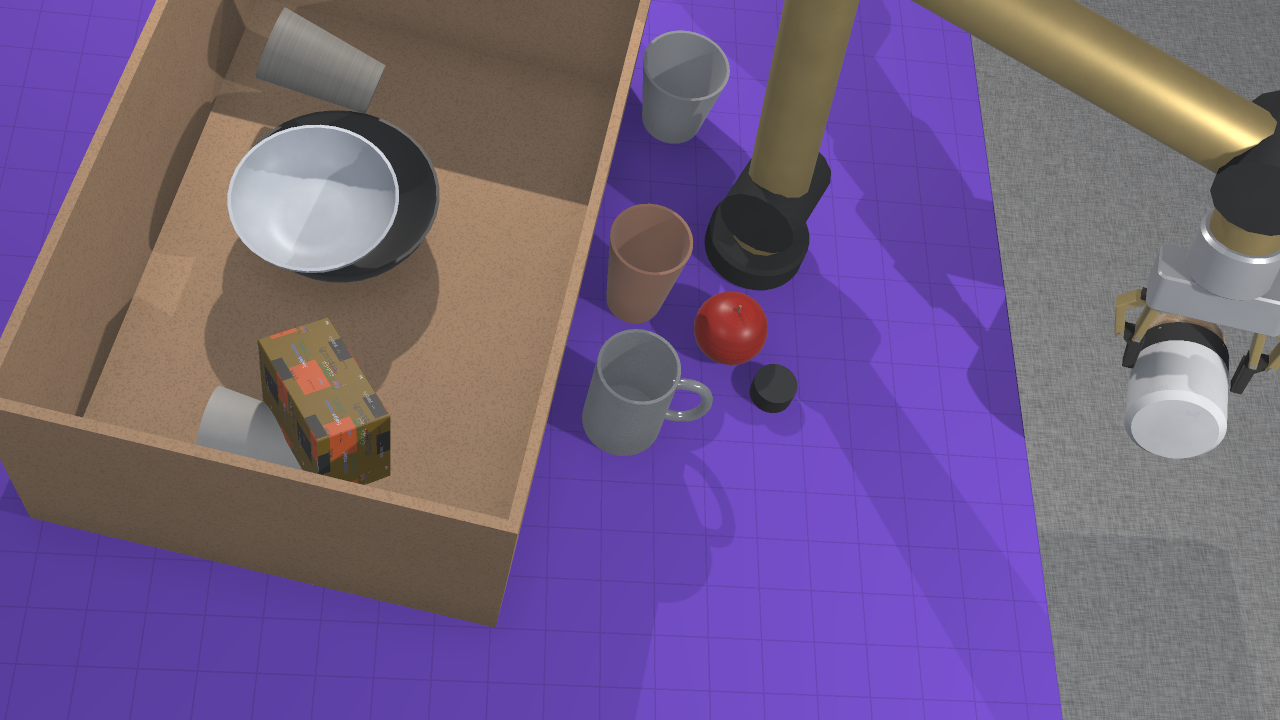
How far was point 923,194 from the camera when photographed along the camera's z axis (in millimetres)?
1584

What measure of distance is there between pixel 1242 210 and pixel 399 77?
0.82 metres

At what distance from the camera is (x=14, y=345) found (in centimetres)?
112.1

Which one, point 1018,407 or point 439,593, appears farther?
point 1018,407

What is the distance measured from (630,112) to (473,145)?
170 millimetres

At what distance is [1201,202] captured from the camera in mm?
2768

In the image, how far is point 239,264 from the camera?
1.42 meters

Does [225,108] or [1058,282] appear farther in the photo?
[1058,282]

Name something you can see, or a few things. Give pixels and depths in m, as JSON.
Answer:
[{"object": "box", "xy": [325, 404], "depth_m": 1.210}, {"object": "cup", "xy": [318, 64], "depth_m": 1.401}]

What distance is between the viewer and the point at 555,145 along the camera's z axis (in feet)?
5.04

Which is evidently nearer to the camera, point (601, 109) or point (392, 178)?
point (392, 178)

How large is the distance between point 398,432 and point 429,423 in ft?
0.10

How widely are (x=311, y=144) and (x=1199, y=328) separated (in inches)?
31.90

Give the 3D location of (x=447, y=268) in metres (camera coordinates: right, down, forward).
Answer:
(-0.183, -0.087, 1.451)

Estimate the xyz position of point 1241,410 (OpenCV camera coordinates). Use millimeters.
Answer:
(1011, 85, 2571)

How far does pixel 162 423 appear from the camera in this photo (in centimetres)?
133.5

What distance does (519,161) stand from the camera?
1521 mm

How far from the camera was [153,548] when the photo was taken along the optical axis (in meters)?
1.28
